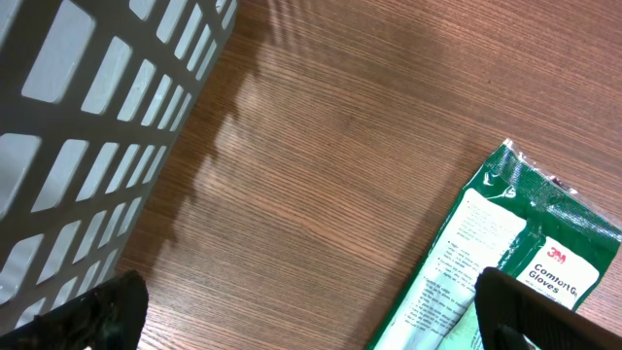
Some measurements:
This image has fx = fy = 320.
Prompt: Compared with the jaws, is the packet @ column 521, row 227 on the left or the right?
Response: Right

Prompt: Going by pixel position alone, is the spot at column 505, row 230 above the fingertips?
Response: Yes

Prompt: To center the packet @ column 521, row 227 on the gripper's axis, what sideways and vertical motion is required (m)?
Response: 0.164 m right, then 0.072 m down

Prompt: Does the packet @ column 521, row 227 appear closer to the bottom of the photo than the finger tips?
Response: No

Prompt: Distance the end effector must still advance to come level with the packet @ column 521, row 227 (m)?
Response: Around 0.132 m

